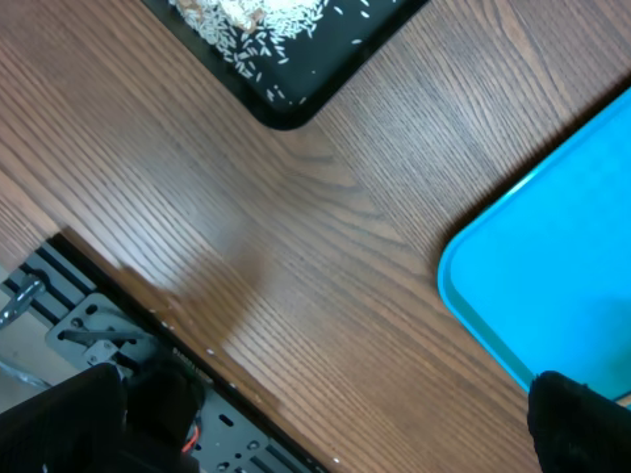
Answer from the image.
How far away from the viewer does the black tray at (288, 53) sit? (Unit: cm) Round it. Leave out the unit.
30

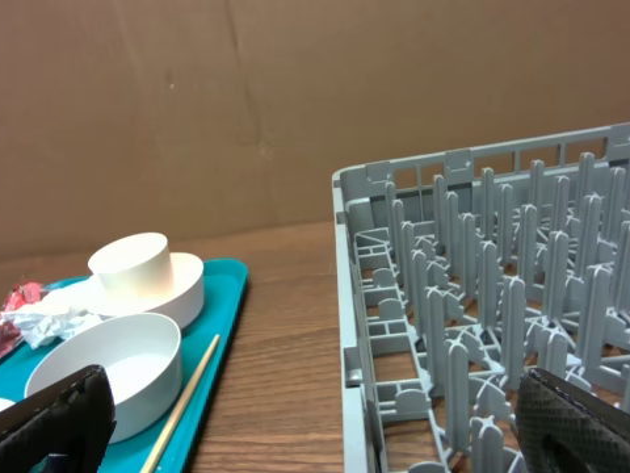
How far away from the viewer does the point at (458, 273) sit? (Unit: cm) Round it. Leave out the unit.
42

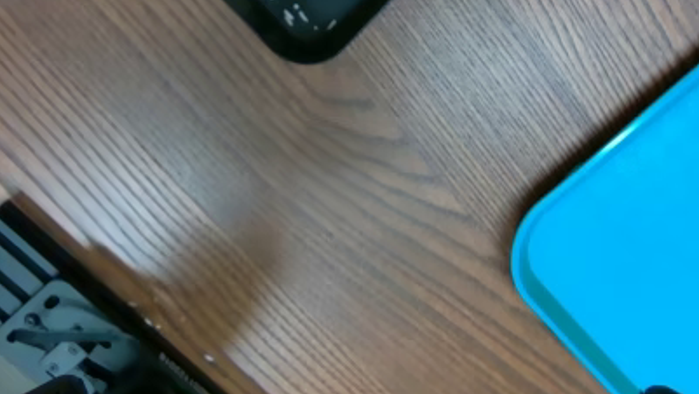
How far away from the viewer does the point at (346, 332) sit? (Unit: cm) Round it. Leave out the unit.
37

